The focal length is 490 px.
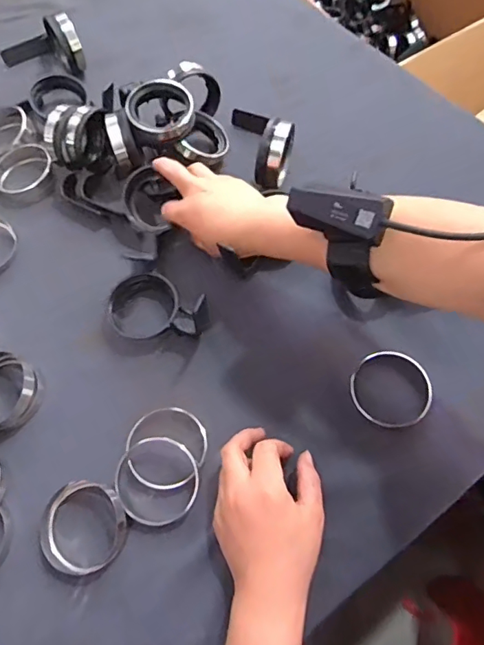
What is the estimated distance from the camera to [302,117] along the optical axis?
0.641 metres

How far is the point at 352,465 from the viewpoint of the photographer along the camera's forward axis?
1.400ft

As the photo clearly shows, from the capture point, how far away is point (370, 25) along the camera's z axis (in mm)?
1171

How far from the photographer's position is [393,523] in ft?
1.317

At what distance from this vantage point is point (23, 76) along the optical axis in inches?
26.82

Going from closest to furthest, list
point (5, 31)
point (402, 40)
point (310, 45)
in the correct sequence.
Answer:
point (310, 45) < point (5, 31) < point (402, 40)

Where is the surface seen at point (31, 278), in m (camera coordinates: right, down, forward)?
(-0.230, -0.048, 0.536)

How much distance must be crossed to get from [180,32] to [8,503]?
64.9cm

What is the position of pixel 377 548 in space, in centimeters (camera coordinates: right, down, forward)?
(10.9, 18.2, 39.6)

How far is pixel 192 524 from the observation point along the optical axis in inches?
16.36

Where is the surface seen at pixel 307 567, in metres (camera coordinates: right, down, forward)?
(0.048, 0.177, 0.355)

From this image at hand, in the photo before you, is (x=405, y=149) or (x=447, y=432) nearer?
(x=447, y=432)

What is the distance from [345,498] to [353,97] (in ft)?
1.601

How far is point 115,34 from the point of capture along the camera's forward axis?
0.724 m

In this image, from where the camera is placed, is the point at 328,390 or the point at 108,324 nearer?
the point at 328,390

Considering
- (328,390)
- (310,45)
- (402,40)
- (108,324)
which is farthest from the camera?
(402,40)

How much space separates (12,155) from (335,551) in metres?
0.563

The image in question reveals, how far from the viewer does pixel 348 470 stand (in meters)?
0.426

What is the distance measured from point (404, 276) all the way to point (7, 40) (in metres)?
0.707

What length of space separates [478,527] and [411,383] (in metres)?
0.385

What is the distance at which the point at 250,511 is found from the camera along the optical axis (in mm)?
366

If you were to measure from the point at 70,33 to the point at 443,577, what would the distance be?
2.972ft

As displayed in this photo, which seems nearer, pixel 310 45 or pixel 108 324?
pixel 108 324
